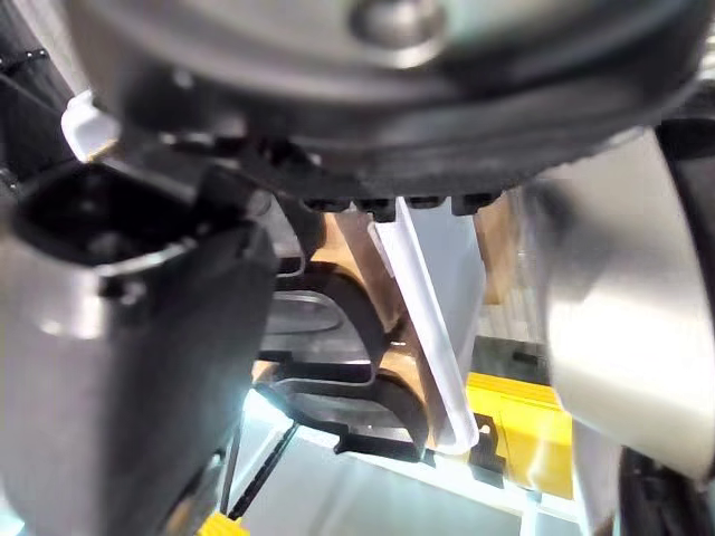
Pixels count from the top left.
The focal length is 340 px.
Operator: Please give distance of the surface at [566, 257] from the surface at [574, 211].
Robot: My estimate is 1.5 cm.
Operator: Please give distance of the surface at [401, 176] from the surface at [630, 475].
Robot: My estimate is 7.8 cm.
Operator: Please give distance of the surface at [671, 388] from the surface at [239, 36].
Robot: My estimate is 8.9 cm.
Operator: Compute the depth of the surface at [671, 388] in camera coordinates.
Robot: About 6.1 cm.
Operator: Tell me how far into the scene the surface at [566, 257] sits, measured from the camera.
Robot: Estimated at 10.1 cm.
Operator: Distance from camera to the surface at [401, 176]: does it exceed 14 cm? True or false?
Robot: False.
